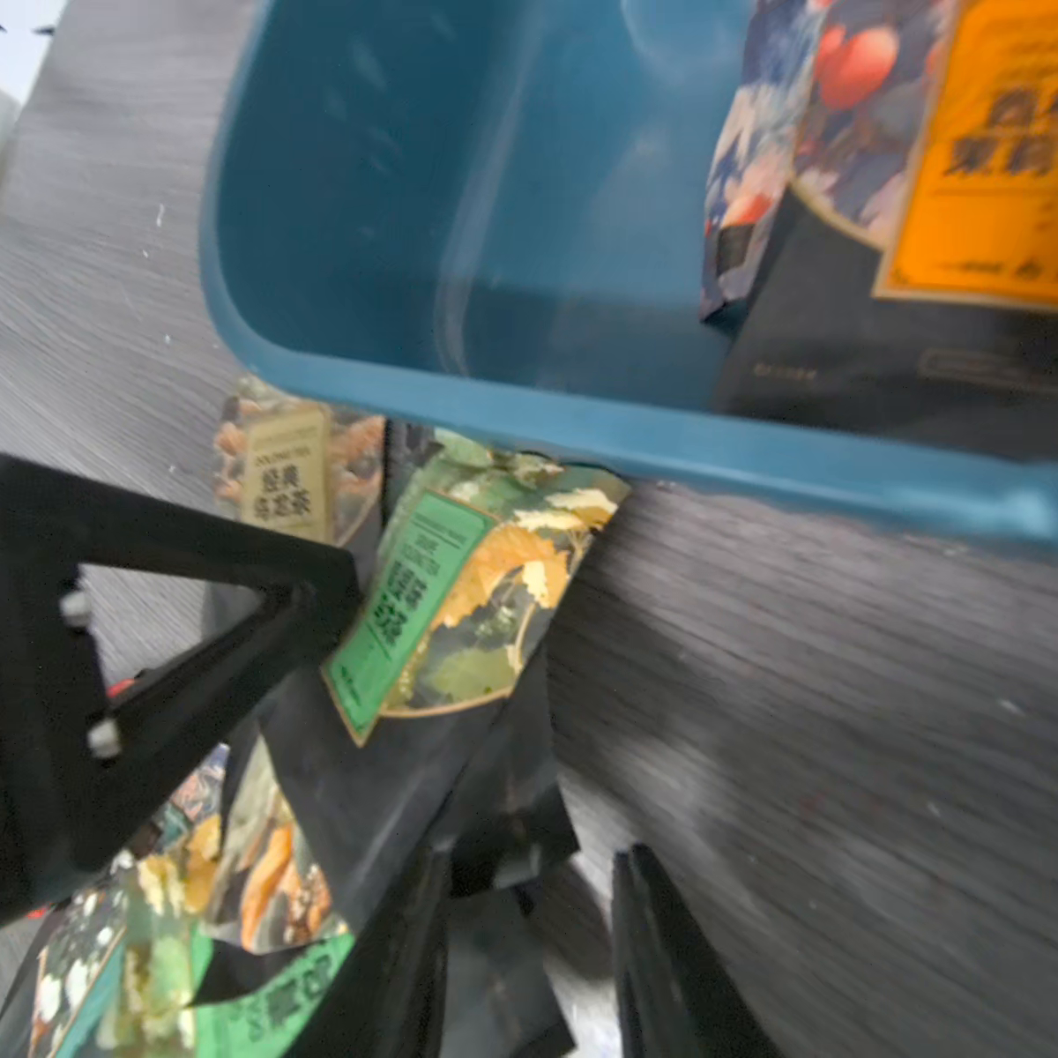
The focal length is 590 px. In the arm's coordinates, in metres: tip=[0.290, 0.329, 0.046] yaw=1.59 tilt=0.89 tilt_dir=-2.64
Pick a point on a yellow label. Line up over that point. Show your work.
Yellow label: at (286, 475)
Going straight down, the gripper lands at: (548, 870)
Gap right in the image ≈ -0.088 m
Gap up in the image ≈ 0.084 m
Image right, in the arm's axes = (cos(yaw), sin(yaw)) = (cos(1.59), sin(1.59)) = (-0.019, 1.000)
Image up, in the arm's axes = (-sin(yaw), cos(yaw)) = (-1.000, -0.019)
Move = gap right × image right + gap up × image up = -0.088 × (-0.019, 1.000) + 0.084 × (-1.000, -0.019) = (-0.082, -0.090) m
New position = tip + move = (0.290, 0.329) + (-0.082, -0.090) = (0.208, 0.239) m
Distance to move = √((-0.082)² + (-0.090)²) = 0.122 m
Lined up to begin with (within 0.02 m)? 0.122 ≥ 0.02, so no
